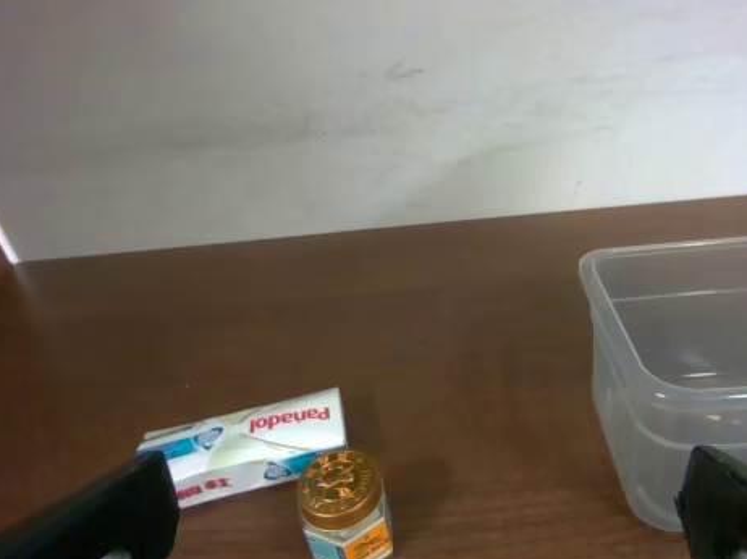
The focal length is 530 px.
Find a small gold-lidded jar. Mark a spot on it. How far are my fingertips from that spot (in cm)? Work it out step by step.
Where the fingertips would meet: pixel (428, 477), depth ≈ 9.5 cm
Small gold-lidded jar: pixel (343, 506), depth ≈ 23.4 cm
Forward = object depth - fingertip depth = 23.4 - 9.5 = 13.9 cm
Right of the fingertips ≈ -4.0 cm
Down from the fingertips ≈ 6.2 cm
Distance = √(forward² + right² + down²) = √(13.9² + (-4.0)² + 6.2²) = 15.7 cm
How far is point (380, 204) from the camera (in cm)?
62.1
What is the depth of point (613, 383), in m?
0.259
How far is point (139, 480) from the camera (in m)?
0.084
